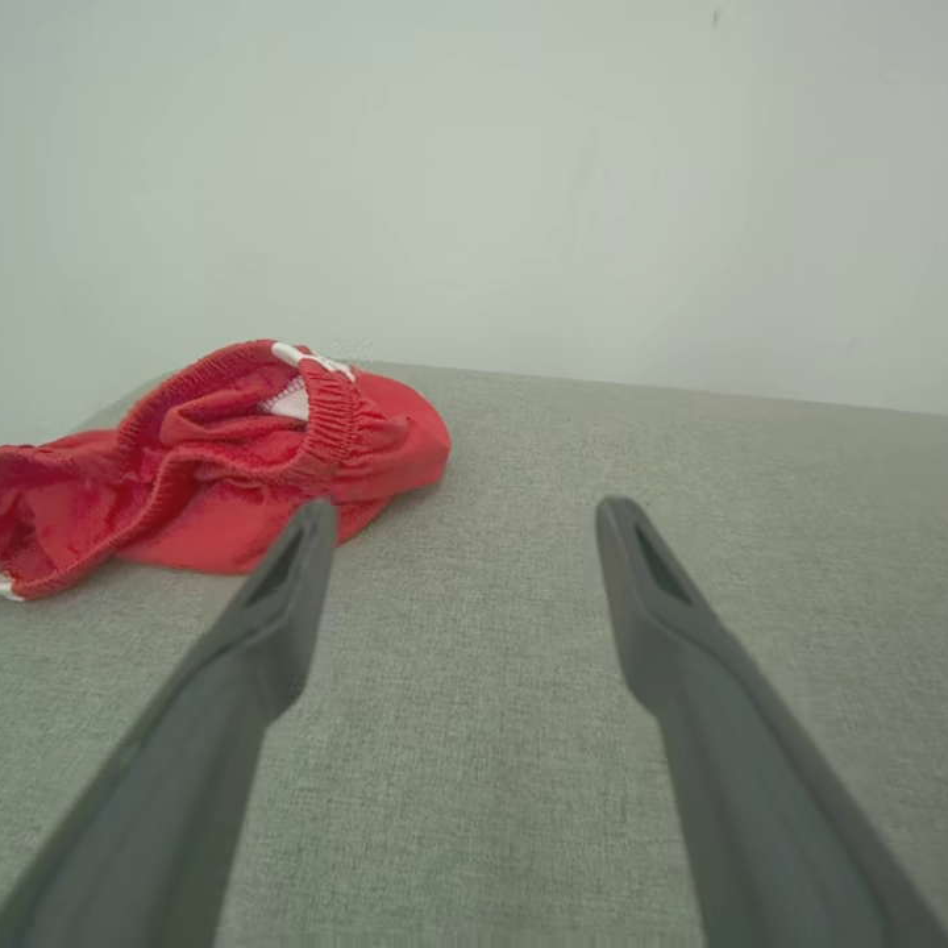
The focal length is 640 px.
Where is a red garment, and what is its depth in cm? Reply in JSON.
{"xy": [273, 429], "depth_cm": 27.0}
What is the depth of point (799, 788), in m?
0.06
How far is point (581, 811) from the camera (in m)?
0.19
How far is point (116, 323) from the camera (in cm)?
68.4
